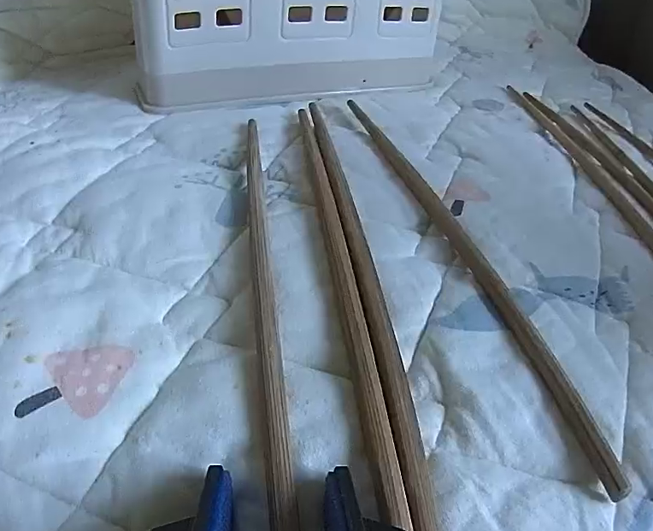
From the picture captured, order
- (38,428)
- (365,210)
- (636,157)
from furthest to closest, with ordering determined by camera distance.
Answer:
(636,157) > (365,210) > (38,428)

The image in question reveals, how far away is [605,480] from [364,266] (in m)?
0.106

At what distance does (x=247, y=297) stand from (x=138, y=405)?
0.053m

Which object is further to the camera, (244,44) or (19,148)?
(244,44)

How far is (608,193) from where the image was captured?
0.259 meters

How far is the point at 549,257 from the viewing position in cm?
20.6

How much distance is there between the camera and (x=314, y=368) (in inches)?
5.94

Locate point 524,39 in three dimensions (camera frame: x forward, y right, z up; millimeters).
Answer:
(501, 212, 247)

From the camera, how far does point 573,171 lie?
0.274 metres

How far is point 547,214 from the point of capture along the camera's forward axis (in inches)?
9.19

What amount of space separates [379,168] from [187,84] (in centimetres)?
12.1

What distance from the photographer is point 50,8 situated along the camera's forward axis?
0.315 metres

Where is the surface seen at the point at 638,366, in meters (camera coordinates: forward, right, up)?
(0.166, 0.115, -0.032)

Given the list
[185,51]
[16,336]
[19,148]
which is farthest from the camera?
[185,51]

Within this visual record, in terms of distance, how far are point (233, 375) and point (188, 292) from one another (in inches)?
1.51

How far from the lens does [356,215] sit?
20.8cm

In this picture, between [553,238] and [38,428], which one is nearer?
[38,428]

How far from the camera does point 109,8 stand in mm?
334

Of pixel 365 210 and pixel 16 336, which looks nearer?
pixel 16 336

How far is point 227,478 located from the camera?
0.114 m

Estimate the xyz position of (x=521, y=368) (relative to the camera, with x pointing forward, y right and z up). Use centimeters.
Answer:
(15.9, 6.3, -3.1)

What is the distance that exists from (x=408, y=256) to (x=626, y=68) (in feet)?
2.068

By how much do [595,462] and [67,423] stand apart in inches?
5.96
